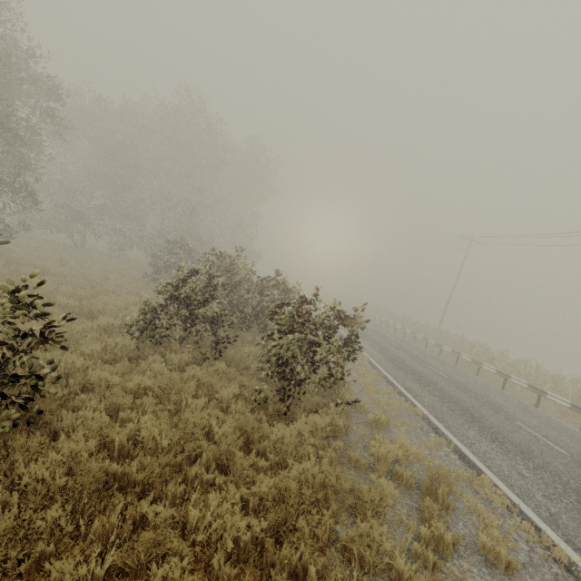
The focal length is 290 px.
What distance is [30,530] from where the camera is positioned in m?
2.77

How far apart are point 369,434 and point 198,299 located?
563 cm

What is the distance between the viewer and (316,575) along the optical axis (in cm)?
342

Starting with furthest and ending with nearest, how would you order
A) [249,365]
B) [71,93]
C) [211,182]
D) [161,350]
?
[211,182], [71,93], [249,365], [161,350]

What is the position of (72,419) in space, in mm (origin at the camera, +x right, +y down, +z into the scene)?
(-3361, 1992, 4473)

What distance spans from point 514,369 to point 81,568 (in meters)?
22.5

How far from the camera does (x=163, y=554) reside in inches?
129

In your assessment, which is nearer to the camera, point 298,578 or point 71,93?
point 298,578

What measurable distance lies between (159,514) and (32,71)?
20.0 m

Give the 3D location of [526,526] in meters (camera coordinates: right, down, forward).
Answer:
(3.90, 3.89, 4.79)

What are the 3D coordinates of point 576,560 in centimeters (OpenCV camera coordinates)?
(426, 402, 432)

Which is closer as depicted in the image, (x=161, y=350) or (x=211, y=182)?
(x=161, y=350)

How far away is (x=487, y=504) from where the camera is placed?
17.7 feet

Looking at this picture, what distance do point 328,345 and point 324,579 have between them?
398cm

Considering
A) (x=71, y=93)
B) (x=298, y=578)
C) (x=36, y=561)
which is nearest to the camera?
(x=36, y=561)

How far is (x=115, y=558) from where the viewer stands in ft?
9.07

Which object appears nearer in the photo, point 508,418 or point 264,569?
point 264,569

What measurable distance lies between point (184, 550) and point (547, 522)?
605 cm

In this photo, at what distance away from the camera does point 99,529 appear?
310cm

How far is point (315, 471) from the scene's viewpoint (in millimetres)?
4441

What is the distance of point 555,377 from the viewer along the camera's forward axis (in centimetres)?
1764

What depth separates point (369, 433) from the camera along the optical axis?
6.95m
